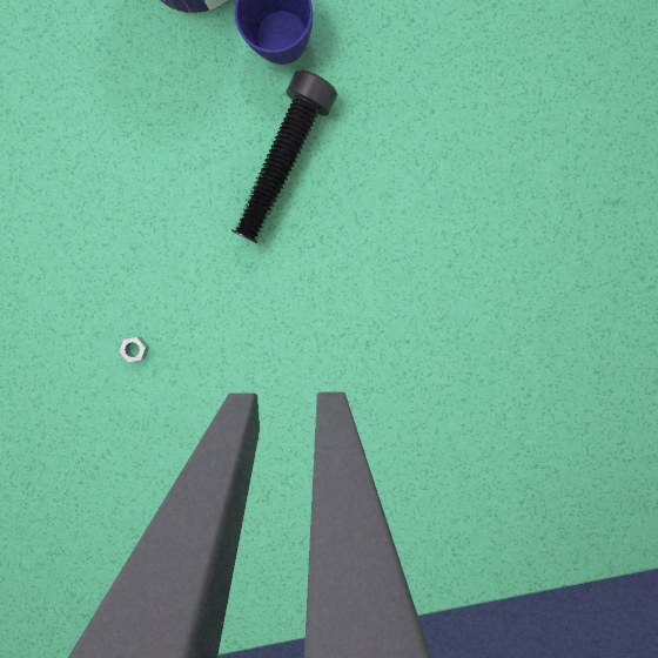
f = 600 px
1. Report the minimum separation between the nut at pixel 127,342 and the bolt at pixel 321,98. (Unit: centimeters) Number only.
9.9
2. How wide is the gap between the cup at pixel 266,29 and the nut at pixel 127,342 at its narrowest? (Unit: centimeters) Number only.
20.3
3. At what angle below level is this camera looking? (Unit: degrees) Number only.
85
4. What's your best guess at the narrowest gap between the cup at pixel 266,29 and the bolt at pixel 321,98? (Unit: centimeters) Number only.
0.9
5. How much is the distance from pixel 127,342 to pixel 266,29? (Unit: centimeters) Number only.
23.0
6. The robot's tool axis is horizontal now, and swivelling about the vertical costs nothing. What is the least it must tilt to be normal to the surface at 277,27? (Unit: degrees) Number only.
90
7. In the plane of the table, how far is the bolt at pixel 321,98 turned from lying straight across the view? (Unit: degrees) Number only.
64
